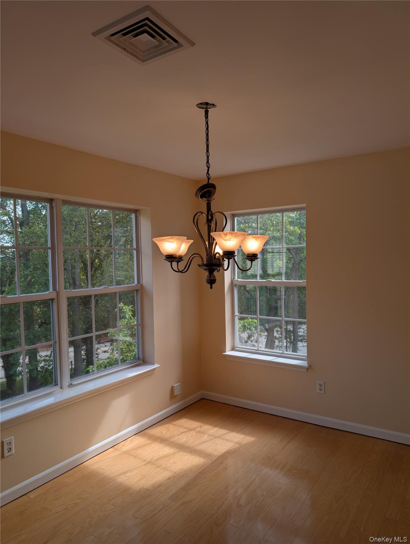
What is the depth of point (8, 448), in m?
2.46
